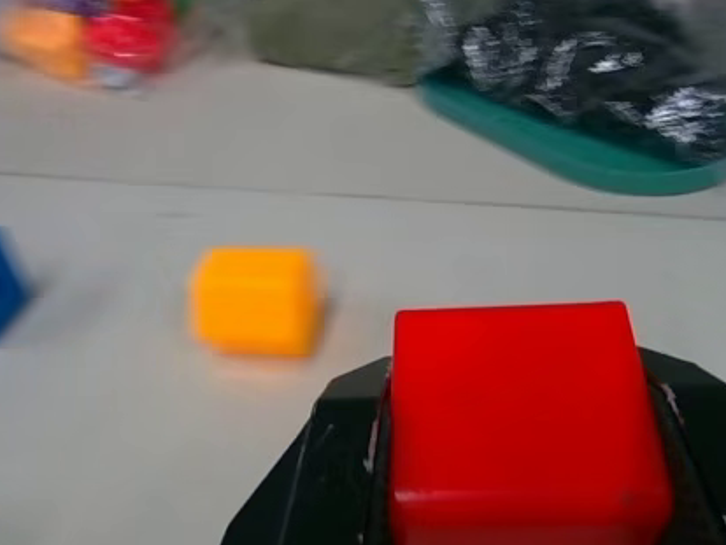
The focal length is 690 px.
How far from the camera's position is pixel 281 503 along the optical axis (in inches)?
2.51

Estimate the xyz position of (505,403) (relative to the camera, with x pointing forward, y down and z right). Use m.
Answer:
(0.074, 0.014, 0.016)

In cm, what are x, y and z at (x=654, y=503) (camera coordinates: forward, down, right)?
(6.5, 2.3, 2.9)

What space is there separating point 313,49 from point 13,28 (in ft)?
0.589

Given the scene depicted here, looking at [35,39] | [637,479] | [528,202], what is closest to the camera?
[637,479]

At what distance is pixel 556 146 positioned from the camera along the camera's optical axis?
0.308 m

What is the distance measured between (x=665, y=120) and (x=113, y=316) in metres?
0.235

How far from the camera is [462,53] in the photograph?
0.370 metres

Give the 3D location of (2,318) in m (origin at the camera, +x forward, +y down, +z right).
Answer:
(0.233, 0.015, -0.116)

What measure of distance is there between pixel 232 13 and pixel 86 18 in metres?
0.082

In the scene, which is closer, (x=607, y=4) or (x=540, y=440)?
(x=540, y=440)

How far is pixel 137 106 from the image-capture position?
1.326 ft

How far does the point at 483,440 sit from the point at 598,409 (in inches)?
0.52

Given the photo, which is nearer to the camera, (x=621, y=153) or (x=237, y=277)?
(x=237, y=277)

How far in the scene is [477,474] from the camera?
69 millimetres

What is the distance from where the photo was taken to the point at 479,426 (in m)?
0.072

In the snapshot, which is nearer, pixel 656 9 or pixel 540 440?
pixel 540 440

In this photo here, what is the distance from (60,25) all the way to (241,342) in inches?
11.46

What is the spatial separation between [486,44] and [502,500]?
0.330 metres

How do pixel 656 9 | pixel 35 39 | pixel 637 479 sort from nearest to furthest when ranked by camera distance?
pixel 637 479
pixel 656 9
pixel 35 39

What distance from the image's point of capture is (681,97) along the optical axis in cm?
29.9

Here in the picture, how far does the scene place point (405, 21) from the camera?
38.6cm

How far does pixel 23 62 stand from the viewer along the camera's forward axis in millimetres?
450
